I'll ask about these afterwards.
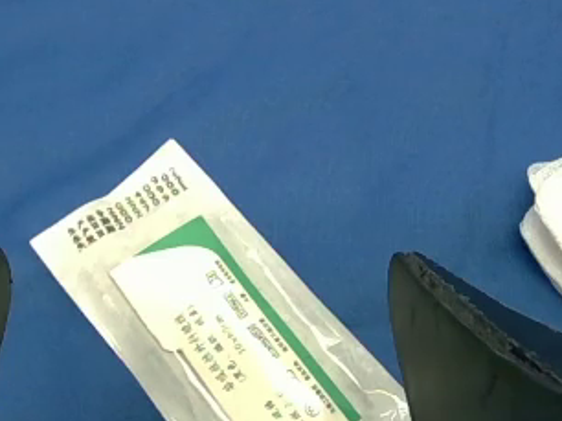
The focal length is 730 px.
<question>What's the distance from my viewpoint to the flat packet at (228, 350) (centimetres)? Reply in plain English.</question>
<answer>Depth: 21.4 centimetres.</answer>
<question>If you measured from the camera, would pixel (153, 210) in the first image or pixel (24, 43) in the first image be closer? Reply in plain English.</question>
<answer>Going with pixel (153, 210) in the first image.</answer>
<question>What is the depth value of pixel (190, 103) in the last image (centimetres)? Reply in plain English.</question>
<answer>Somewhere near 26.1 centimetres.</answer>
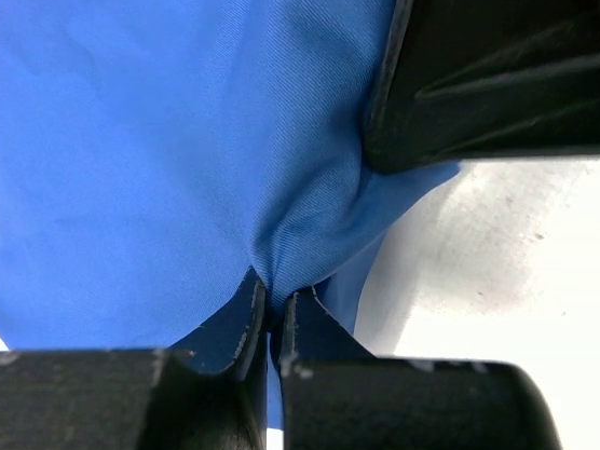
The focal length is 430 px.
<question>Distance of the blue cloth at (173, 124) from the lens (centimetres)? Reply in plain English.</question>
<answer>Around 18.3 centimetres.</answer>
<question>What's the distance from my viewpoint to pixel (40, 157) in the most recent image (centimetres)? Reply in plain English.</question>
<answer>Approximately 22.8 centimetres.</answer>
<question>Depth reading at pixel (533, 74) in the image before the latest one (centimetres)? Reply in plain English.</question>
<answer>About 26.9 centimetres.</answer>
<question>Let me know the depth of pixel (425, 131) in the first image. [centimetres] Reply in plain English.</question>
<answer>Estimated at 25.7 centimetres.</answer>
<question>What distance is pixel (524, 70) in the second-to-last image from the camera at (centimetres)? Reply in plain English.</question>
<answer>27.0 centimetres from the camera.</answer>
